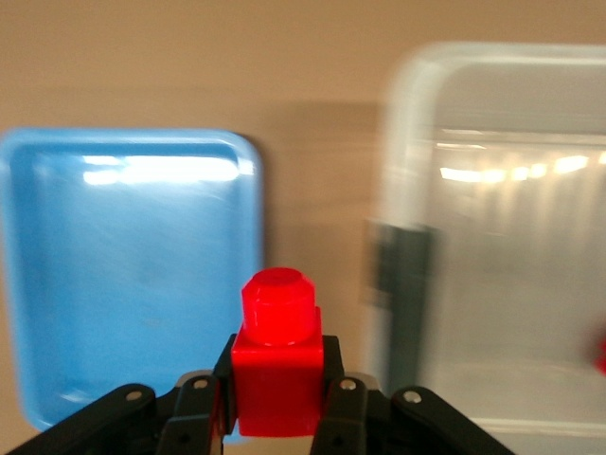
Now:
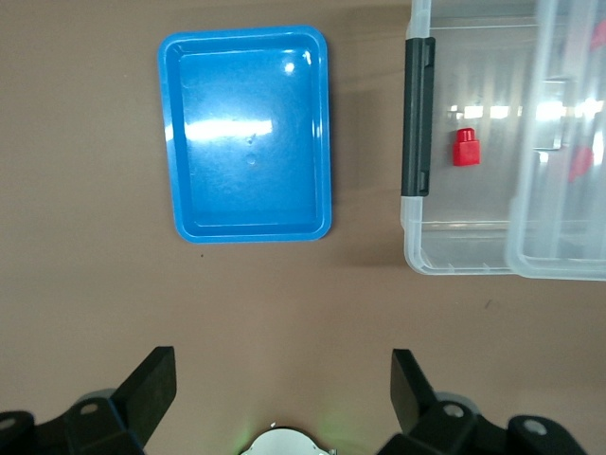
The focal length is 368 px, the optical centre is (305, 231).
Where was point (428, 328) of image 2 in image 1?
out of view
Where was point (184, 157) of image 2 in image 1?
[41, 304]
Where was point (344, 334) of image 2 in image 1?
out of view
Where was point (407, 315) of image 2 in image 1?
out of view
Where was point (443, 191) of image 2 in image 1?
[432, 373]
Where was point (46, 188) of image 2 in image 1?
out of view
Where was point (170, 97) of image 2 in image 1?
[16, 222]
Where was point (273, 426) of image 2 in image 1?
out of view
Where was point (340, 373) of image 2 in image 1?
out of view
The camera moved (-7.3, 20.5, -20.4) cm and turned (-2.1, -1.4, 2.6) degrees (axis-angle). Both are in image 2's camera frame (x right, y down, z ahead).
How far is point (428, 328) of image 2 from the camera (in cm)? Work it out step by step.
Match in image 1: out of view, so can't triangulate
Depth by eye ≈ 67.2 cm
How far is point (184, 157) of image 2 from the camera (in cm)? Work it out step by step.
Match in image 1: (41, 304)
Lens distortion: small
Without the rotation = (41, 304) rotated by (2.1, 1.4, -2.6) degrees = (59, 300)
Parallax in y = 300 − 157 = 143 px
Pixels from centre = 300 − 231 = 69 px
Depth = (focal length × move down − pixels from centre × move ahead) / parallax = (368 × 20.5 − 69 × (-20.4)) / 143 = (7544 − (-1407.6)) / 143 = 8951.6 / 143 = 62.6 cm
